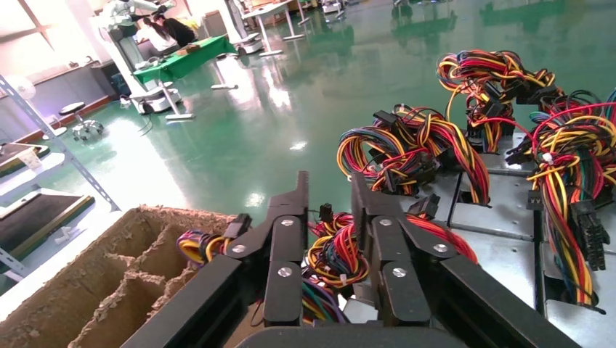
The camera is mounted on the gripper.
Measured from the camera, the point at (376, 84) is 137.5 in away.
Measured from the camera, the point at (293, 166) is 97.8 in away.
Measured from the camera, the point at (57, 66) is 231.1 in away.
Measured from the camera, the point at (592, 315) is 8.0 in away.
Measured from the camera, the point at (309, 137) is 111.3 in away.
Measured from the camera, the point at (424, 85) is 125.7 in away.
